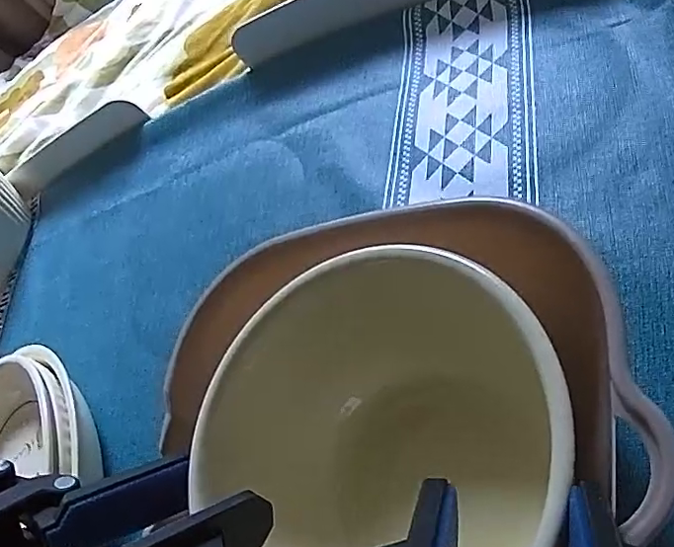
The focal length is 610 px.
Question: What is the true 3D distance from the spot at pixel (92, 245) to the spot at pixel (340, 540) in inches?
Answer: 13.0 in.

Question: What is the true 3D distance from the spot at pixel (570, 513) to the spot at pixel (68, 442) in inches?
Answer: 9.8 in.

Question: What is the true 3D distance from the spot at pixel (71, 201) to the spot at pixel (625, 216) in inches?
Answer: 17.0 in.

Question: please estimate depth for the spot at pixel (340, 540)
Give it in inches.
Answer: 6.4 in.

